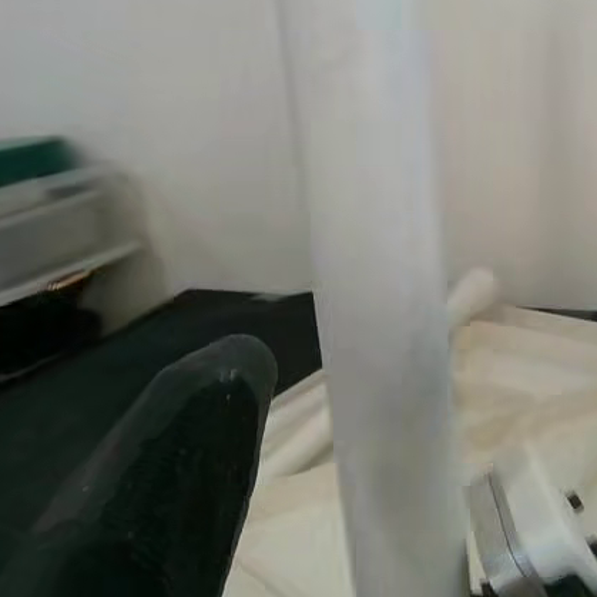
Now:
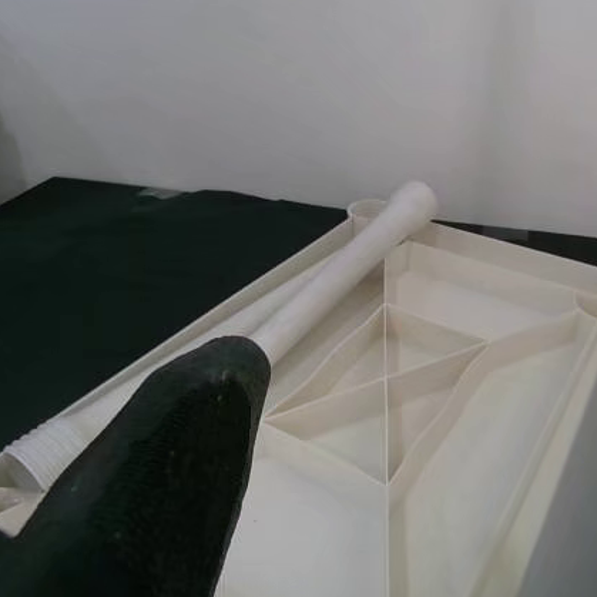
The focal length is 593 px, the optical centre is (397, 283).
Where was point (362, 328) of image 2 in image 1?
hidden
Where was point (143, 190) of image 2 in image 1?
[255, 295]
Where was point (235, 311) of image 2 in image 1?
[321, 376]
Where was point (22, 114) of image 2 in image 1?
[167, 240]
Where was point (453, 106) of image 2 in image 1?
[512, 204]
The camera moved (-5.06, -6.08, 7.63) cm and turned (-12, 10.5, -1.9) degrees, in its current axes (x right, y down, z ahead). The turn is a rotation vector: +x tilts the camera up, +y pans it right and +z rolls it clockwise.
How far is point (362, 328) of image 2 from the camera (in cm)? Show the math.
In image 1: hidden, so can't triangulate
Estimated depth ≈ 50.6 cm
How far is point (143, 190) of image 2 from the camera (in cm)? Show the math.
In image 1: (255, 295)
Lens distortion: small
Corrected for the turn = (255, 295) rotated by (12, -10.5, 1.9) degrees = (131, 159)
Parallax in y = 159 - 190 = -31 px
Pixels from centre = 159 - 283 = -124 px
Depth = (focal length * move down - pixels from centre * move ahead) / parallax = (593 * (-6.08) - (-124) * 7.63) / (-31) = (-3605.44 - (-946.12)) / (-31) = -2659.32 / (-31) = 85.8 cm
